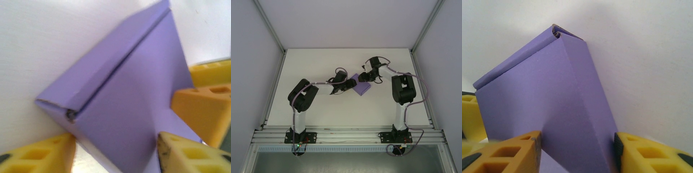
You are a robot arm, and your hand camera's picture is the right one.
The estimated depth of the paper box near <545, 97> from the camera is 90mm.
The paper box near <545, 97> and the spot at <519, 47> sit about 93mm from each other.
Checking the spot at <662, 153> against the spot at <512, 43>, the farther from the camera turns out to be the spot at <512, 43>.
